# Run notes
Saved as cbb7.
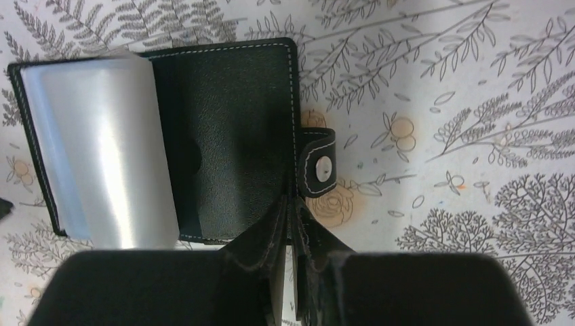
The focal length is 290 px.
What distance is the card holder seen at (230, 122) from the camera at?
14.8 centimeters.

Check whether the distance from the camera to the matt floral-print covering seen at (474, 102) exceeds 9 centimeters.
Yep.

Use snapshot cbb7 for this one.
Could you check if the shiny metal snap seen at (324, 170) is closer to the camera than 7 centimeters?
Nope.

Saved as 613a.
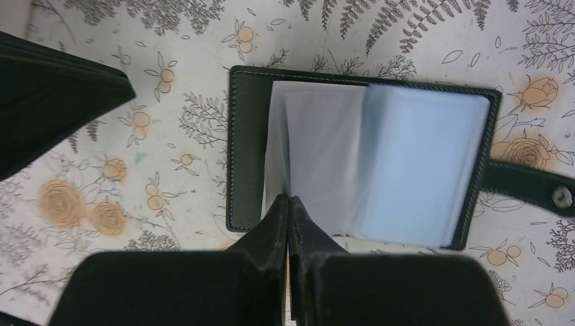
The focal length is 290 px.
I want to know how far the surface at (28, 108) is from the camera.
12.8 centimeters.

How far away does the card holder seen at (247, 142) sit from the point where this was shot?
19.0 centimeters.

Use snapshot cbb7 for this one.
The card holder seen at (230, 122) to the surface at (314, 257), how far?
9.5 centimeters.

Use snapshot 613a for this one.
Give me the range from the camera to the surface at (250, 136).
18.9 centimeters.

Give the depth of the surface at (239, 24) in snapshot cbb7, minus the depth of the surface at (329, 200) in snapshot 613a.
-3.0 centimeters.

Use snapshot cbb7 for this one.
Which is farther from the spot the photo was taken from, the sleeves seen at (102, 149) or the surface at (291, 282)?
The surface at (291, 282).

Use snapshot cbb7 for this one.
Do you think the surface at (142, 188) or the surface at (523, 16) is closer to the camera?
The surface at (523, 16).

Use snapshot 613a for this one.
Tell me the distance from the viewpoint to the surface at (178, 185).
21.2 centimeters.

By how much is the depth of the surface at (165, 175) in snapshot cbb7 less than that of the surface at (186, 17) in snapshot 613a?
3.2 centimeters.

